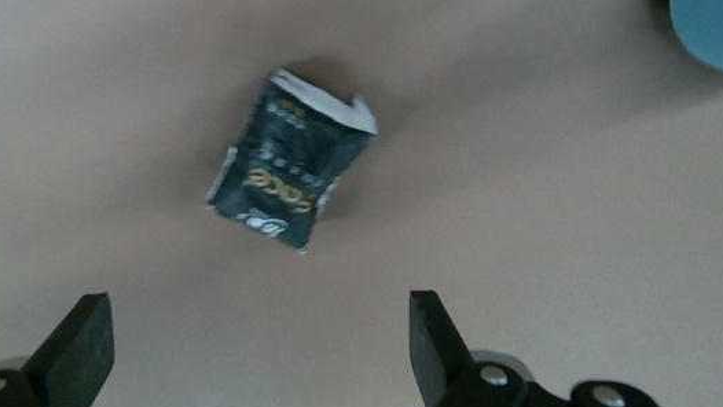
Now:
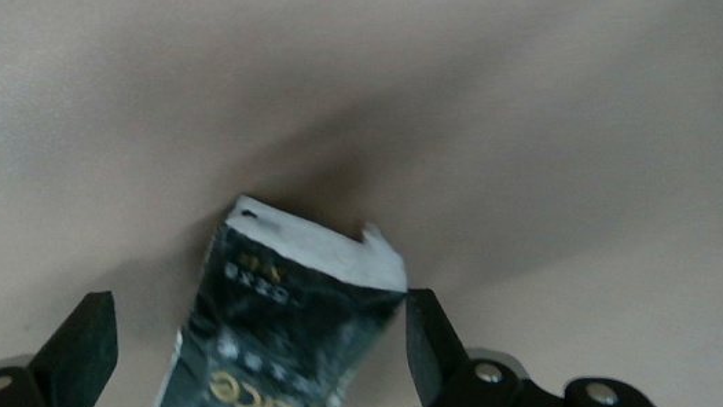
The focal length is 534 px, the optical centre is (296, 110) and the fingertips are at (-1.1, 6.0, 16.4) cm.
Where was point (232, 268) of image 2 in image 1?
[274, 106]
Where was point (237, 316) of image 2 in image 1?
[274, 135]
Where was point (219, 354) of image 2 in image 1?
[259, 157]
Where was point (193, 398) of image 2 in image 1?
[239, 184]
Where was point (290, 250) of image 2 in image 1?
[309, 101]
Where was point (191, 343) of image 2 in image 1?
[242, 152]
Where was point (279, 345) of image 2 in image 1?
[298, 153]
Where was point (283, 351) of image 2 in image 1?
[300, 157]
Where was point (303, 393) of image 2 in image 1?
[307, 184]
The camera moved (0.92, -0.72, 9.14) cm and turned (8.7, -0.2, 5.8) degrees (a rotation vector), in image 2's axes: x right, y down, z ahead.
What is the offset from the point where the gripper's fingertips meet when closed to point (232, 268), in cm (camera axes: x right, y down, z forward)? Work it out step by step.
In image 1: (274, 106)
Lens distortion: small
Corrected for the turn = (274, 106) rotated by (-8.7, 0.2, -5.8) degrees = (279, 190)
Parallax in y = 190 - 268 = -78 px
Pixels from centre = 190 - 110 = 80 px
Depth = (focal length · move down - pixels from centre · move ahead) / parallax = (534 · (-0.72) - 80 · 9.14) / (-78) = (-384.48 - 731.2) / (-78) = -1115.68 / (-78) = 14.3 cm
Right of the camera = (x - centre x) · depth / focal length = (232 - 296) · 14.3 / 534 = -1.7 cm
Down from the camera = (y - centre y) · depth / focal length = (268 - 110) · 14.3 / 534 = 4.2 cm
From the fingertips = (right, down, depth) - fingertips = (-1.7, 4.2, 14.3) - (-1.1, 6.0, 16.4) = (-0.6, -1.8, -2.1) cm
Between the fingers? no
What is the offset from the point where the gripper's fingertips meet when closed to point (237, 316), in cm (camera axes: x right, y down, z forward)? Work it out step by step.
In image 1: (274, 135)
Lens distortion: small
Corrected for the turn = (274, 135) rotated by (-8.7, 0.2, -5.8) degrees = (282, 219)
Parallax in y = 219 - 316 = -97 px
Pixels from centre = 219 - 110 = 109 px
Depth = (focal length · move down - pixels from centre · move ahead) / parallax = (534 · (-0.72) - 109 · 9.14) / (-97) = (-384.48 - 996.26) / (-97) = -1380.74 / (-97) = 14.2 cm
Right of the camera = (x - centre x) · depth / focal length = (237 - 296) · 14.2 / 534 = -1.6 cm
Down from the camera = (y - centre y) · depth / focal length = (316 - 110) · 14.2 / 534 = 5.5 cm
From the fingertips = (right, down, depth) - fingertips = (-1.6, 5.5, 14.2) - (-1.1, 6.0, 16.4) = (-0.5, -0.5, -2.2) cm
Between the fingers? yes
